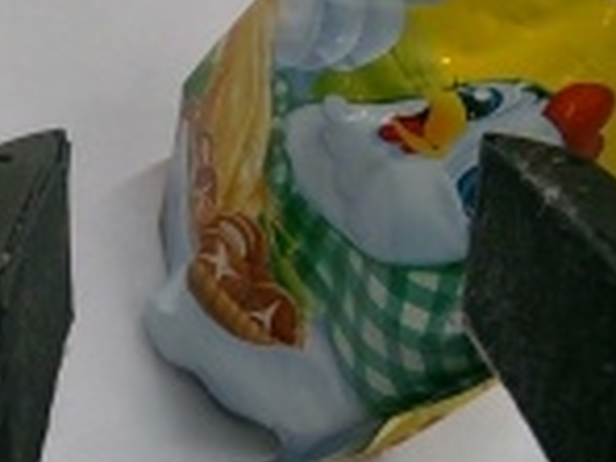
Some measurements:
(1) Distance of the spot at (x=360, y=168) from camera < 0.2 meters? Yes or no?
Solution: Yes
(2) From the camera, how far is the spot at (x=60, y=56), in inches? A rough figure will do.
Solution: 9 inches
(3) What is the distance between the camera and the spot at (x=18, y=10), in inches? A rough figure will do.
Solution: 9 inches
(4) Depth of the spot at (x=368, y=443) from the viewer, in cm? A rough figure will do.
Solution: 15 centimeters
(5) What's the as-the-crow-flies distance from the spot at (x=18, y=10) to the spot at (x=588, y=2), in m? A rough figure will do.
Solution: 0.14 meters
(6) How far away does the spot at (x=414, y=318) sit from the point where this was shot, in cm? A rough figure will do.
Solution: 14 centimeters
